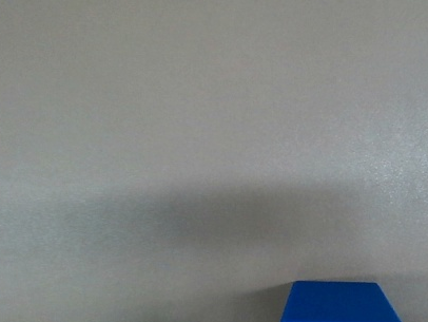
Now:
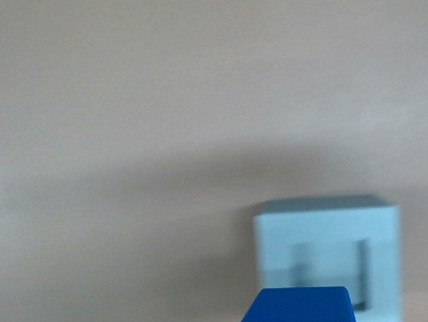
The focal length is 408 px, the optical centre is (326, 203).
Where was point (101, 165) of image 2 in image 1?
[382, 182]
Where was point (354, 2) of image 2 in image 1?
out of view
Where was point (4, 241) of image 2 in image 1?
[221, 294]
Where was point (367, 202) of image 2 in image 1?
out of view
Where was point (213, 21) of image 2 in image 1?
out of view
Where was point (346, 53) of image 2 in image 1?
out of view
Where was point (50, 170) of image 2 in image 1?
[303, 187]
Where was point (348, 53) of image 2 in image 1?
out of view
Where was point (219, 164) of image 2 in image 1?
out of view
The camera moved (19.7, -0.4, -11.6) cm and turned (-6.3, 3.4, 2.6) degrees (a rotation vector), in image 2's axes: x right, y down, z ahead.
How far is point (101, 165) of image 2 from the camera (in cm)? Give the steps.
Match in image 1: (382, 182)
Lens distortion: small
Corrected for the turn = (382, 182) rotated by (6.3, -3.4, -2.6) degrees = (356, 135)
Parallax in x = 356 - 101 = 255 px
Pixels from centre = 356 - 326 = 30 px
Depth = (focal length * move right - pixels from centre * move ahead) / parallax = (408 * 19.7 - 30 * (-11.6)) / 255 = (8037.6 - (-348)) / 255 = 8385.6 / 255 = 32.9 cm
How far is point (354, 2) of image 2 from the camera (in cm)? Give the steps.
Match in image 1: out of view, so can't triangulate
Depth: about 32.4 cm
